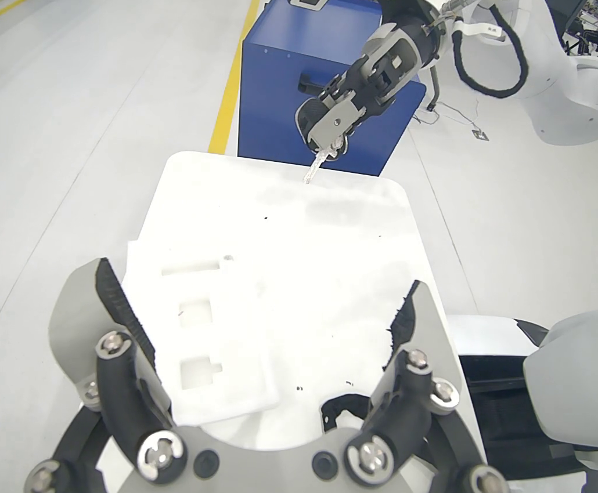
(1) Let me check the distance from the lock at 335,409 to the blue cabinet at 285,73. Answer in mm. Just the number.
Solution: 672
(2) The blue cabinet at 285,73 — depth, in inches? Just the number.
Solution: 25.0
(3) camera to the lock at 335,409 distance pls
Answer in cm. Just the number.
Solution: 38.2
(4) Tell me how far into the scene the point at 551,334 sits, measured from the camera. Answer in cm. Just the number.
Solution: 51.6
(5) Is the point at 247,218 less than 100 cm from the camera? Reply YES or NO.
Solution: YES
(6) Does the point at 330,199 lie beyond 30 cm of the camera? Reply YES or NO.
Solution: YES
